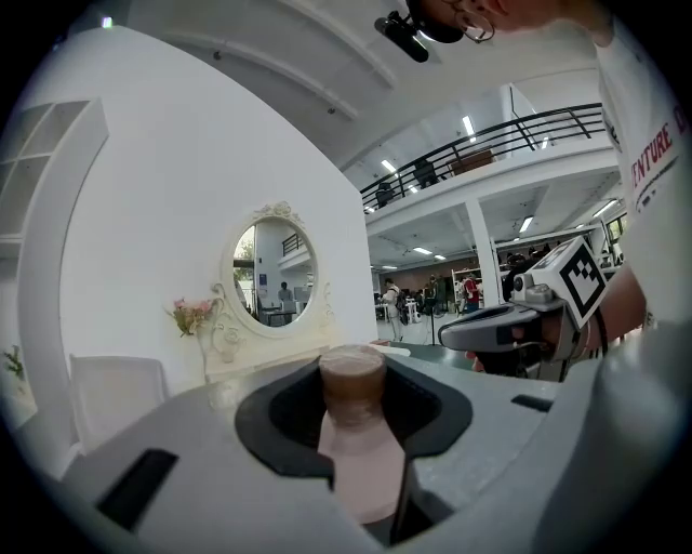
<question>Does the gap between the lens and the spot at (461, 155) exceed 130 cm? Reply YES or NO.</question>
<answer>YES</answer>
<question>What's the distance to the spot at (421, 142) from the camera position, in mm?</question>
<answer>approx. 4079 mm</answer>
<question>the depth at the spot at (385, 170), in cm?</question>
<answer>approx. 519.0 cm</answer>
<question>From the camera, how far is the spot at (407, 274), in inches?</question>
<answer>approx. 220.2 in</answer>
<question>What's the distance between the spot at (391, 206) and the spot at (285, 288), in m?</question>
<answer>approx. 3.248 m</answer>
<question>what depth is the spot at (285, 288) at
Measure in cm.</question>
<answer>approx. 84.8 cm</answer>
